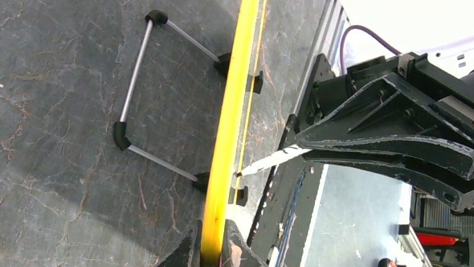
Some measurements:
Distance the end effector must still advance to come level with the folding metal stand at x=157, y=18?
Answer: 27.7 cm
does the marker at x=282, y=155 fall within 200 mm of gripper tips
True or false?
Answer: true
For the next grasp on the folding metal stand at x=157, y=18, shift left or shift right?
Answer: left
